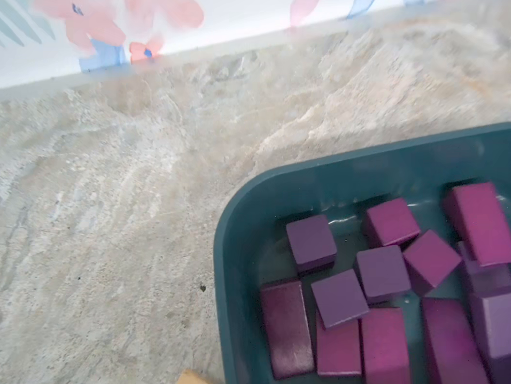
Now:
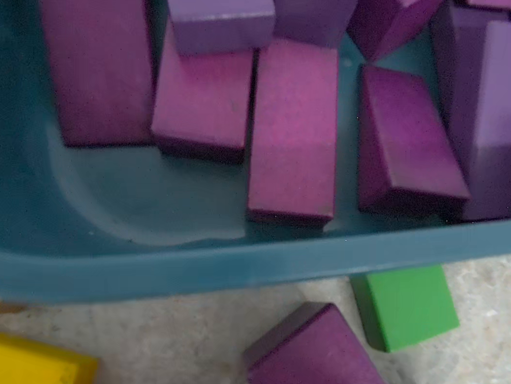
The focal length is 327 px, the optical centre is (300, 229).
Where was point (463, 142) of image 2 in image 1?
[485, 353]
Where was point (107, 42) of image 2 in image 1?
[293, 333]
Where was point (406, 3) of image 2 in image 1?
[434, 285]
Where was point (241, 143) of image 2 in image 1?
[360, 371]
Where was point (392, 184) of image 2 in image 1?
out of view
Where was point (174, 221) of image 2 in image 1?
out of view
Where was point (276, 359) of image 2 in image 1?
out of view
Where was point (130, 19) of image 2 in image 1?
[301, 318]
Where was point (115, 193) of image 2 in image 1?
out of view
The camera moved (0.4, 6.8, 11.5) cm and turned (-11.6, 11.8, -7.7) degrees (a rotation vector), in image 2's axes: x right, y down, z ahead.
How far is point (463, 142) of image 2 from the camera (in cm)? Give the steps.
Match in image 1: (485, 353)
Lens distortion: small, but non-square pixels can throw off triangulation
Depth by eye ≈ 11.3 cm
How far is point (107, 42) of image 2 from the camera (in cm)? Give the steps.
Match in image 1: (293, 333)
Lens distortion: small, but non-square pixels can throw off triangulation
Depth by eye ≈ 9.7 cm
